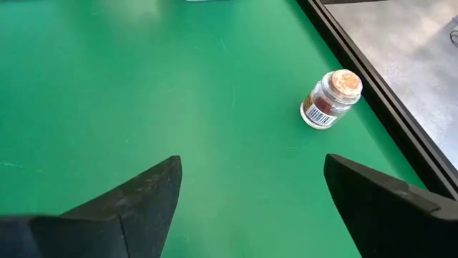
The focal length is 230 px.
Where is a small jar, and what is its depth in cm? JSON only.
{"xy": [334, 95], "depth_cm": 21.2}
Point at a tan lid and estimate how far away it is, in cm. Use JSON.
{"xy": [347, 83], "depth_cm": 21.0}
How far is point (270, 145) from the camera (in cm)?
23.5
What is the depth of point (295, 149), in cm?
23.7
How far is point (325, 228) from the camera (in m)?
0.203
